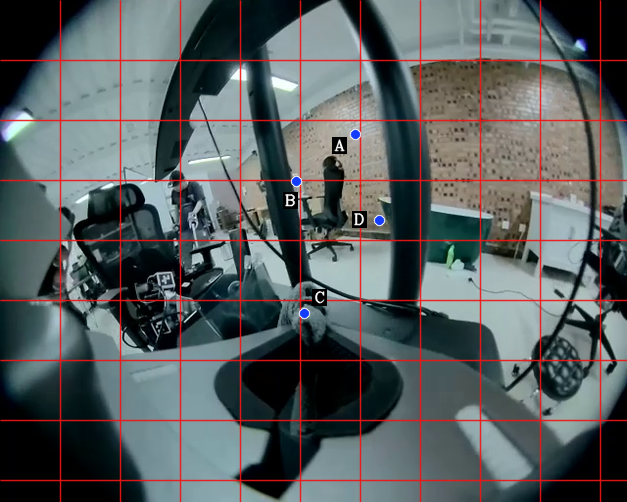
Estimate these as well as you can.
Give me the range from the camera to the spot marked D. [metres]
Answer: roughly 2.17m
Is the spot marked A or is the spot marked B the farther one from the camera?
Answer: the spot marked B
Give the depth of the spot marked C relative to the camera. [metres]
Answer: roughly 0.09m
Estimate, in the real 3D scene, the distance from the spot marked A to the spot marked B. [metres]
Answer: roughly 1.46m
